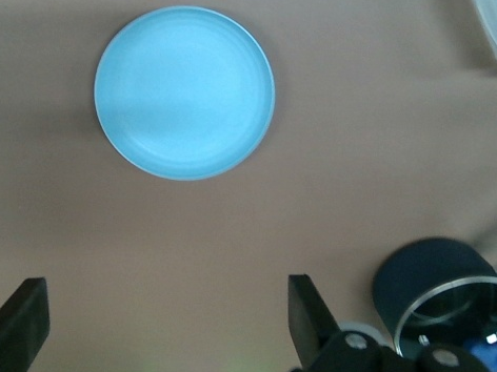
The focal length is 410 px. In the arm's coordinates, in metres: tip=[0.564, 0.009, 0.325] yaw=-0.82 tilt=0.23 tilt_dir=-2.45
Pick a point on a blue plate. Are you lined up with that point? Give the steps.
Blue plate: pixel (185, 94)
Spot straight below the gripper: (187, 87)
Error right in the image ≈ -0.002 m
Error up in the image ≈ -0.008 m
Image right, in the arm's axes = (cos(yaw), sin(yaw)) = (cos(-0.82), sin(-0.82)) = (0.682, -0.731)
Image up, in the arm's axes = (-sin(yaw), cos(yaw)) = (0.731, 0.682)
Move = error right · image right + error up · image up = -0.002 · (0.682, -0.731) + (-0.008) · (0.731, 0.682) = (-0.007, -0.004) m
Goal = tip + move = (0.564, 0.009) + (-0.007, -0.004) = (0.557, 0.005) m
Distance to move = √((-0.007)² + (-0.004)²) = 0.008 m
Lined up (within 0.02 m)? 0.008 < 0.02, so yes
